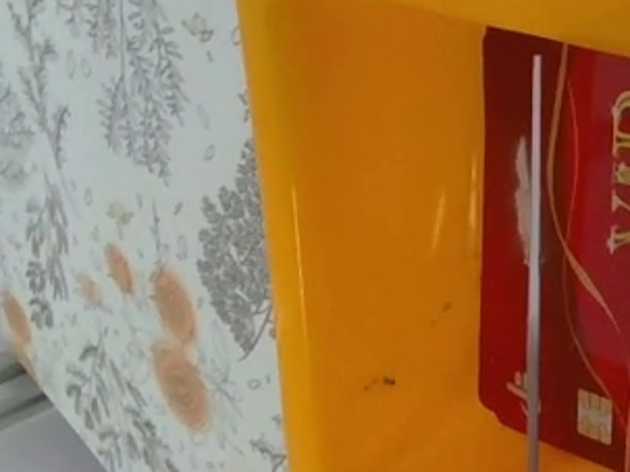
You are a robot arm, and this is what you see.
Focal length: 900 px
Out of the point at <381, 446> and the point at <265, 369>, closest to the camera is the point at <381, 446>.
Out of the point at <450, 148> and the point at <121, 69>, closest to the camera is the point at <450, 148>.
Out of the point at <42, 32> and the point at <184, 1>, closest to the camera is the point at <184, 1>.
The camera's distance to the point at <148, 138> comes out to 0.35 m.
The point at <450, 148> lies at a distance from the point at <265, 369> of about 0.19 m.
The real-world distance between the point at <184, 1> and the point at <381, 446> is approximately 0.17 m.
Taking depth into account, the point at <42, 32> and the point at <121, 69> are 0.06 m apart.
